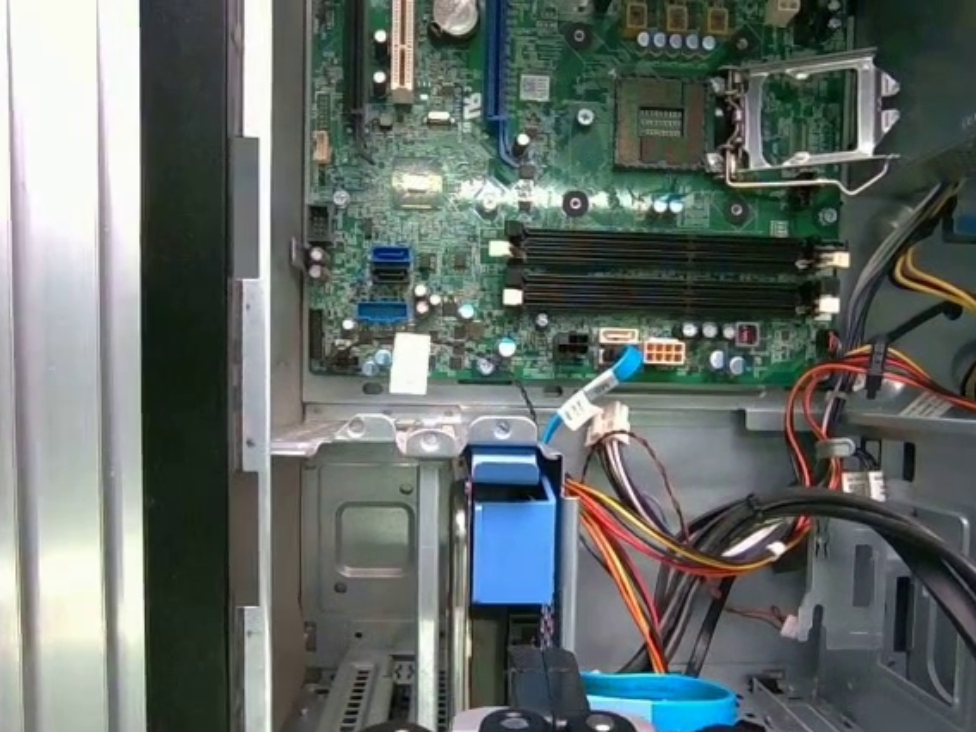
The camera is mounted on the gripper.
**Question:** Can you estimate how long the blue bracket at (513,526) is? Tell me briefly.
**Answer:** around 1.6 inches

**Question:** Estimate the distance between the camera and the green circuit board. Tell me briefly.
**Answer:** It's 12.1 inches away.

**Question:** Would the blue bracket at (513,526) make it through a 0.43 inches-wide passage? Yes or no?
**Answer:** no

